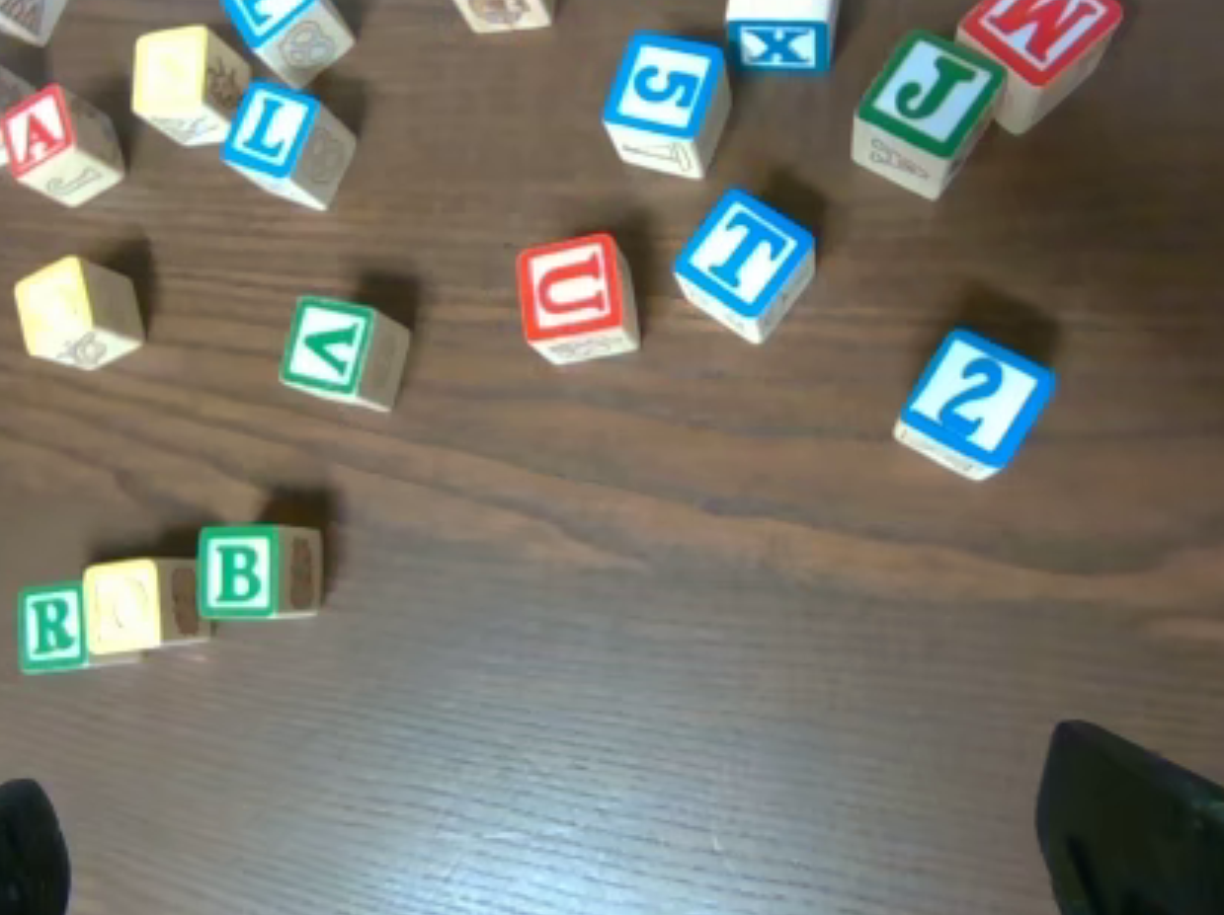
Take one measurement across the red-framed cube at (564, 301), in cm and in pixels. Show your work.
Actual span ≈ 3.3 cm
Edges: (522, 310), (630, 289)
Apparent span = √((630 - 522)² + (310 - 289)²) = 110 px
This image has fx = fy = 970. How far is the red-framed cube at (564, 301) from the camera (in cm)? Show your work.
Depth = focal length · actual span / apparent span = 970 · 3.3 / 110 = 29.1 cm
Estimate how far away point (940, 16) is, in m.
0.295
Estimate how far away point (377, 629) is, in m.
0.331
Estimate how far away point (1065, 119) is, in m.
0.282
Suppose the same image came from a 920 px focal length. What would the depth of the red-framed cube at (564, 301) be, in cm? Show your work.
Depth = focal length · actual span / apparent span = 920 · 3.3 / 110 = 27.6 cm
